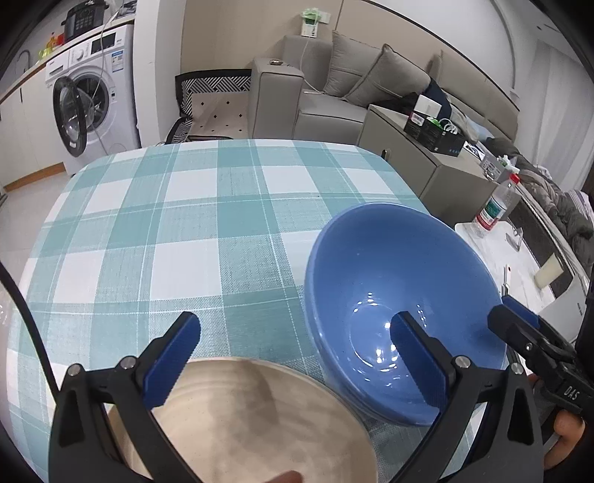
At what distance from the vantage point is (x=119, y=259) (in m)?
0.21

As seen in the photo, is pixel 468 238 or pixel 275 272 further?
pixel 468 238

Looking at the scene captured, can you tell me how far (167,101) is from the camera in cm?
100.6

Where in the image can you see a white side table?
(493, 253)

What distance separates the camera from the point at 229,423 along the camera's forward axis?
0.428ft

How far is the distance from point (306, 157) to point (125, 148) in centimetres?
117.6

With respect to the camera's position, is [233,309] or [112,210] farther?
[112,210]

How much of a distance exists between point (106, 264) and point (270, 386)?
22.4 cm

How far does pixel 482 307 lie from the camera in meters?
0.14

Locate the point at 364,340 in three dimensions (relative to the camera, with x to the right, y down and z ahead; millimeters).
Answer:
(59, 81, 180)

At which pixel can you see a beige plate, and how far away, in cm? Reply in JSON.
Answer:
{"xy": [259, 420], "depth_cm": 13.6}

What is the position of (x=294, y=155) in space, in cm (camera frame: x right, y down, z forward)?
(-0.2, -17.1, 40.2)

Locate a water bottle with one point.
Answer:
[496,204]

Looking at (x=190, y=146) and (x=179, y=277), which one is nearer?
(x=179, y=277)

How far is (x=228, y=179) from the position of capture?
32.4cm

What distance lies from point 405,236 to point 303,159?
27.1 centimetres

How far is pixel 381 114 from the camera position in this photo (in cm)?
65.3

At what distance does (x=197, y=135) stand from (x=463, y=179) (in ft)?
4.94

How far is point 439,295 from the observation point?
181 mm

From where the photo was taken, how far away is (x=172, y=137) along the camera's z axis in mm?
1153
